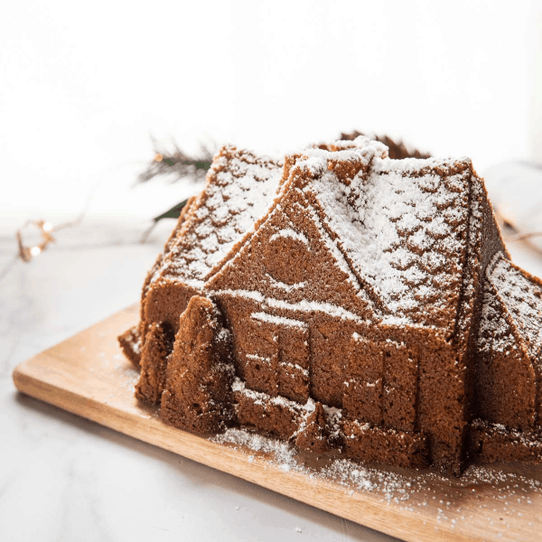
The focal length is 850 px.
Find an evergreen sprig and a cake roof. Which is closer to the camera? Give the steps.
Evergreen sprig: pixel (177, 164), depth ≈ 52.9 cm
Cake roof: pixel (352, 219), depth ≈ 34.4 cm
Compare the depths: 34.4 < 52.9
Closer to the camera: cake roof
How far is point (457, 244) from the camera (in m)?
0.323
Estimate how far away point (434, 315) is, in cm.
31.8
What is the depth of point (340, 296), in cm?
33.3
